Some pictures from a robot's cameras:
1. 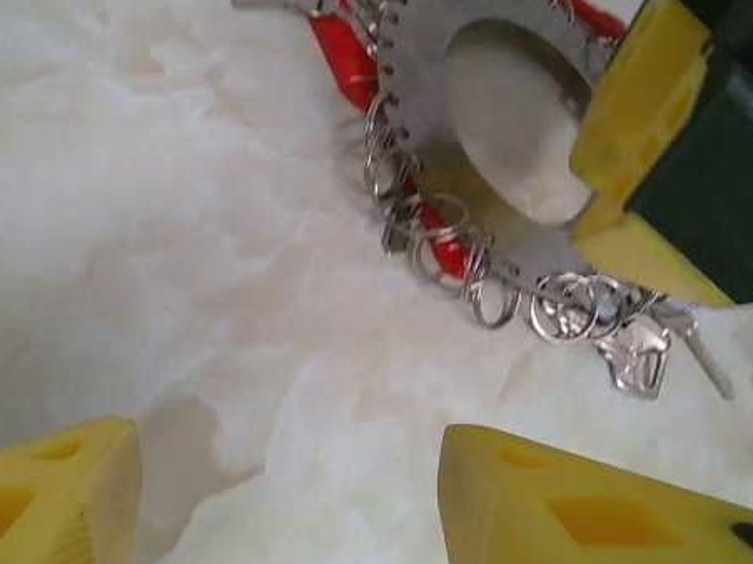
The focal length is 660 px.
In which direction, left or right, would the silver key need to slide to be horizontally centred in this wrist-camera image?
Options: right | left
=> left
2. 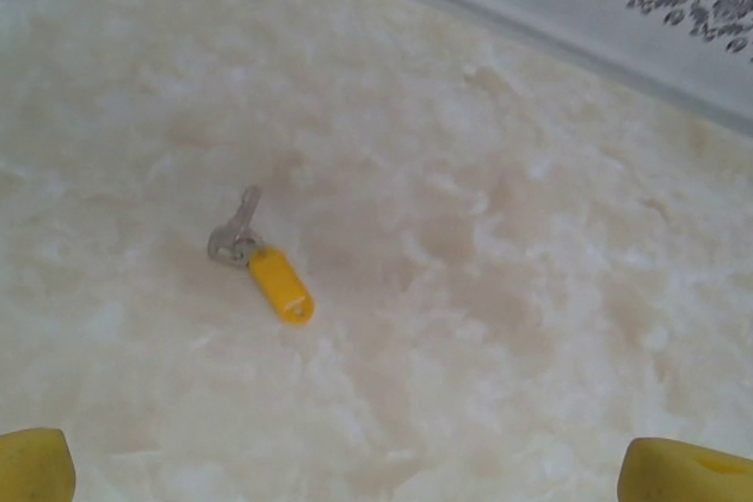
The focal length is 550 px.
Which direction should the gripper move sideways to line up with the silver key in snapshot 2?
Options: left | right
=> left
